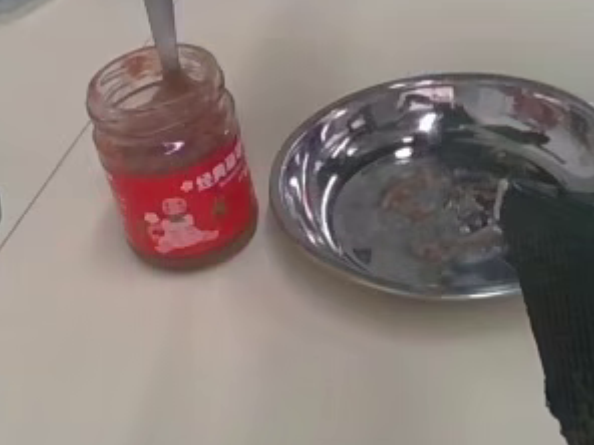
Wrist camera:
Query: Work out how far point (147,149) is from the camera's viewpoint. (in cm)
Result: The camera is 27.7 cm from point (147,149).
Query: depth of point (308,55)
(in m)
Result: Roughly 0.454 m from the viewpoint.
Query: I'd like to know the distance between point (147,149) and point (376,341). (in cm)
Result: It's about 10.4 cm.
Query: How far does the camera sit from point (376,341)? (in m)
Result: 0.288 m or so.
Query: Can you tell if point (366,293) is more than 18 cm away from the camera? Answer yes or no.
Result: Yes.
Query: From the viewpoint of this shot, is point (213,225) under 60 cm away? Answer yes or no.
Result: Yes.
